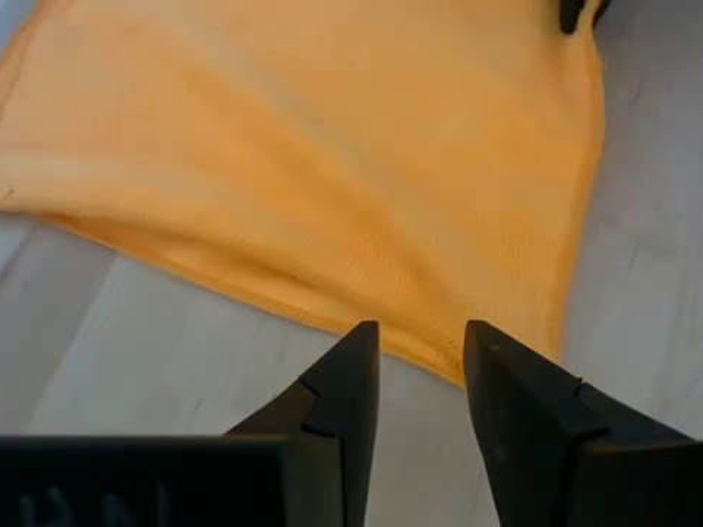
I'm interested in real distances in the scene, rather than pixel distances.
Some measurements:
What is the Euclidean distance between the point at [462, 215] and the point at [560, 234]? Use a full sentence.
The Euclidean distance from the point at [462, 215] to the point at [560, 234] measures 4.1 cm.

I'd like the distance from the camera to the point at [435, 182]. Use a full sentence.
The picture puts the point at [435, 182] at a depth of 20.1 cm.

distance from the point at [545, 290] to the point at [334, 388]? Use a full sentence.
In the real scene, the point at [545, 290] and the point at [334, 388] are separated by 13.7 cm, point to point.

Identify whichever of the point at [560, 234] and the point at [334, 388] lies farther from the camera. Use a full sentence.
Depth comparison of the point at [560, 234] and the point at [334, 388]: the farther is the point at [560, 234].

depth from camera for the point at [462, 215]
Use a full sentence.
As far as I can tell, the point at [462, 215] is 19.5 cm from the camera.

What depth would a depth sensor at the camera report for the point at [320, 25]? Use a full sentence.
The point at [320, 25] is at a depth of 23.2 cm.

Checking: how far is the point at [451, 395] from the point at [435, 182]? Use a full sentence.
Measured point to point, the point at [451, 395] and the point at [435, 182] are 8.9 cm apart.

